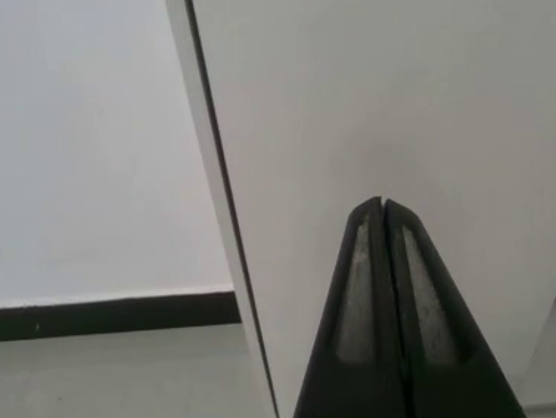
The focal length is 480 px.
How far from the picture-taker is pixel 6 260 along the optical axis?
830 millimetres

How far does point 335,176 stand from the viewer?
1.118ft

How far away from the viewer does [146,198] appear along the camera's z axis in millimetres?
751

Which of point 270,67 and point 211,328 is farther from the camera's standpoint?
point 211,328

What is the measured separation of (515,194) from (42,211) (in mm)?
680

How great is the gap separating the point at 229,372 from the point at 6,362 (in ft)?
1.300

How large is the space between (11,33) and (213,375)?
565mm

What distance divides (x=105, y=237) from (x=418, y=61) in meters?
0.633

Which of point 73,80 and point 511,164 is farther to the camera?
point 73,80

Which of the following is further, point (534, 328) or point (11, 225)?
point (11, 225)

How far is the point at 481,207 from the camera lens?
35.3 cm

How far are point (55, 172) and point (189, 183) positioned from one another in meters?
0.184

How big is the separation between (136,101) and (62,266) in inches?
13.37

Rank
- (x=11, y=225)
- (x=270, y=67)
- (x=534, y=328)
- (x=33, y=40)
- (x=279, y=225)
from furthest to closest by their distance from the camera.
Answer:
(x=11, y=225) → (x=33, y=40) → (x=534, y=328) → (x=279, y=225) → (x=270, y=67)

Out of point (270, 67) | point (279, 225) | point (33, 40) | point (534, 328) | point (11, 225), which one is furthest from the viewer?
point (11, 225)

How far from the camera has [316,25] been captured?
0.913ft

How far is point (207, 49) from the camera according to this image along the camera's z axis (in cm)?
28.7

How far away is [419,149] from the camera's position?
12.81 inches

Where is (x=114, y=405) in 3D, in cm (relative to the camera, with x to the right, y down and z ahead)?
(-26.5, 32.1, 80.5)

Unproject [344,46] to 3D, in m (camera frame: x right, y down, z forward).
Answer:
(0.039, -0.095, 0.285)

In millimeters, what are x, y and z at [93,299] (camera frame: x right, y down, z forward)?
(-317, 158, 876)

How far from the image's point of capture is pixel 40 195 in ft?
2.471

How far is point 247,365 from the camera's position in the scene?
2.717ft
